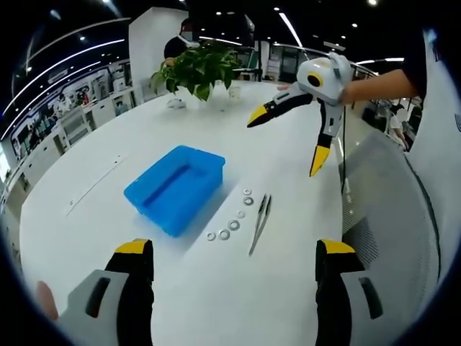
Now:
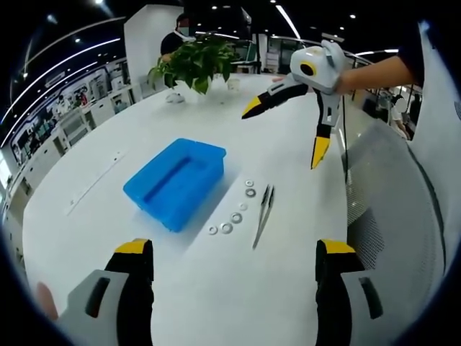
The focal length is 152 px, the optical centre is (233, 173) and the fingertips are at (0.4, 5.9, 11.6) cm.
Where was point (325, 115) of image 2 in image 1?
[327, 125]
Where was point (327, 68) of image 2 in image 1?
[333, 80]
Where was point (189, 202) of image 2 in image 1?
[188, 209]
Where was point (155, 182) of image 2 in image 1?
[155, 188]
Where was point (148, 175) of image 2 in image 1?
[148, 181]
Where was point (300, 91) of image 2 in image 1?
[305, 100]
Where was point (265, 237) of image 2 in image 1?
[262, 243]
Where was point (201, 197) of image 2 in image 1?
[199, 204]
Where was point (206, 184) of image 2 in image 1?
[205, 192]
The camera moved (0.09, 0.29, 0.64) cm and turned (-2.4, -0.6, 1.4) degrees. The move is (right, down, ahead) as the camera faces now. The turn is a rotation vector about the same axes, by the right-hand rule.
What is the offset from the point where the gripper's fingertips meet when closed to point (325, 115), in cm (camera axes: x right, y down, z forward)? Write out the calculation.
In image 1: (327, 125)
Lens distortion: too large to triangulate
Depth ≈ 19.0 cm
Right of the camera ≈ 14.3 cm
Down from the camera ≈ -8.9 cm
From the fingertips = (right, down, depth) − fingertips = (14.3, -8.9, 19.0) − (0.4, 5.9, 11.6) = (13.9, -14.8, 7.4) cm
Would the fingertips close on that exact spot? no
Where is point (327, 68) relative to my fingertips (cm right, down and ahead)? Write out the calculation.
In image 1: (333, 80)
Lens distortion: too large to triangulate
Depth ≈ 13.9 cm
Right of the camera ≈ 12.9 cm
Down from the camera ≈ -14.3 cm
From the fingertips = (right, down, depth) − fingertips = (12.9, -14.3, 13.9) − (0.4, 5.9, 11.6) = (12.5, -20.2, 2.3) cm
Would the fingertips close on that exact spot? no
